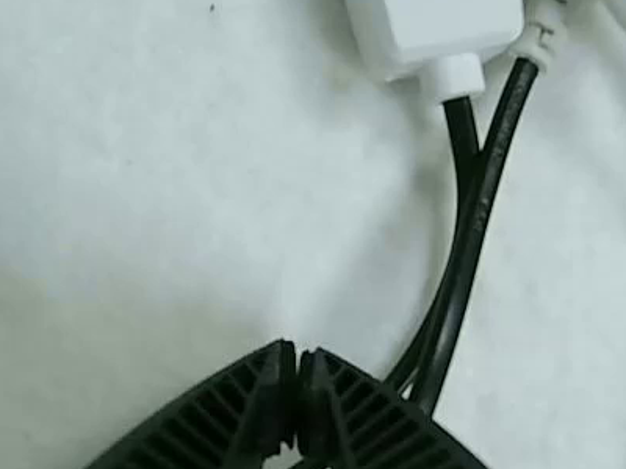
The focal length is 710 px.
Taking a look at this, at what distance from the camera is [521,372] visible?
155 millimetres

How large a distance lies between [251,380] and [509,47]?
90mm

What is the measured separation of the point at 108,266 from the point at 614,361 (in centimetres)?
11.2

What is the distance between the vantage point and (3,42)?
14.6 cm

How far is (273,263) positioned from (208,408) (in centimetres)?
4.3

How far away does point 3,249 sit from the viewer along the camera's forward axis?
14.1 centimetres

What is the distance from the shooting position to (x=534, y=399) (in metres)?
0.15

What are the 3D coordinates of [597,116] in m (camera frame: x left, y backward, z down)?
(-0.065, -0.163, -0.027)

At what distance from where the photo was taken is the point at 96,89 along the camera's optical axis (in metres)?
0.15

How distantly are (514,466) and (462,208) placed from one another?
57mm

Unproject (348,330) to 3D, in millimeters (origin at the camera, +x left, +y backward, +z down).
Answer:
(-7, -149, 20)

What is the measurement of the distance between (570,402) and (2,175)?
0.13 meters

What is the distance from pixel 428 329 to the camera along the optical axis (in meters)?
0.15

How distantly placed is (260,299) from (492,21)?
7.4 centimetres

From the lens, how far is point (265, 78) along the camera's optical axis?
6.02 inches

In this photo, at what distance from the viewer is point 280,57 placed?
0.15m

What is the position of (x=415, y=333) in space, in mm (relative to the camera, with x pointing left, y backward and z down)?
(-22, -151, 21)

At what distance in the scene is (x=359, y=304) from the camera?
5.92 inches
